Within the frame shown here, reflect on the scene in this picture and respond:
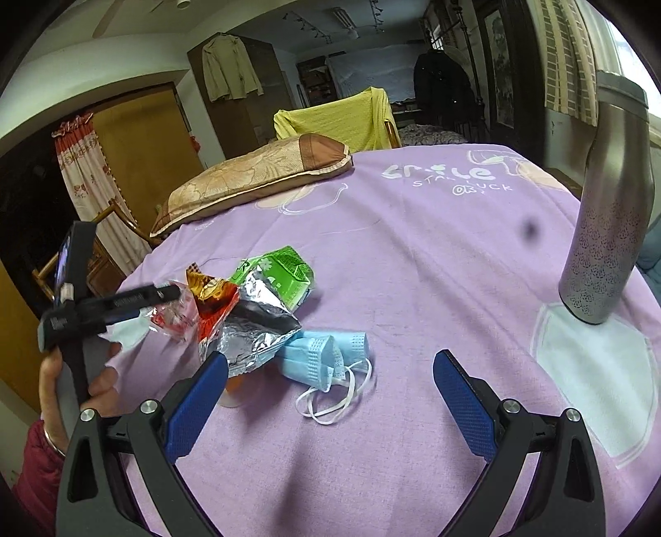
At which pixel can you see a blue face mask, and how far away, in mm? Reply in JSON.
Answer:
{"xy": [326, 351], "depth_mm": 159}

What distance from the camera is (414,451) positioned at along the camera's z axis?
0.124 metres

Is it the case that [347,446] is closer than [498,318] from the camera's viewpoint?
Yes

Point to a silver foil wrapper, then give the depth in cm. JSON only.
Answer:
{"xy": [256, 326], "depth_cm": 16.9}

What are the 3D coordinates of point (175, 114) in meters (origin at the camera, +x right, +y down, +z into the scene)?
(-1.521, -1.635, 1.720)

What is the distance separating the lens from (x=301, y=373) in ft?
0.540

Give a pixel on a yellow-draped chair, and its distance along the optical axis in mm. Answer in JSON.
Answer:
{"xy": [339, 119], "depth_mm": 1023}

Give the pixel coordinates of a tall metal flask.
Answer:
(607, 231)

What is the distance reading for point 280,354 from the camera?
18.0cm

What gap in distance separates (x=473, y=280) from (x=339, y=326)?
0.129 metres

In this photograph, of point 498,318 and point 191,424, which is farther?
point 498,318

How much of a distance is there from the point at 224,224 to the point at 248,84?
1.940 m

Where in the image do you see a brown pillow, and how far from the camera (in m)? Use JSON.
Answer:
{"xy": [248, 177], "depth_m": 0.555}

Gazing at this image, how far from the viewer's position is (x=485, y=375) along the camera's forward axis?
0.473 feet

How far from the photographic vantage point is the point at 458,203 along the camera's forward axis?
323 mm

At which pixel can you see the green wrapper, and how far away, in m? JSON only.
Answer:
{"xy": [281, 268], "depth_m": 0.233}

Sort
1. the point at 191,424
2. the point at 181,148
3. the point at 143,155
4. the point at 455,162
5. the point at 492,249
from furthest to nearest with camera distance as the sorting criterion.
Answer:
the point at 181,148 → the point at 143,155 → the point at 455,162 → the point at 492,249 → the point at 191,424

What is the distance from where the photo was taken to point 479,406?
0.067 metres

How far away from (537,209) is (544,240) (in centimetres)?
8.4

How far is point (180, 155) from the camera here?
74.13 inches

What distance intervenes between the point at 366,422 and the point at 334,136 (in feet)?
4.001

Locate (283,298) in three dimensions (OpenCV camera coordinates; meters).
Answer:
(-0.044, 0.014, 0.229)

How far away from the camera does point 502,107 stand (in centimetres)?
111.8
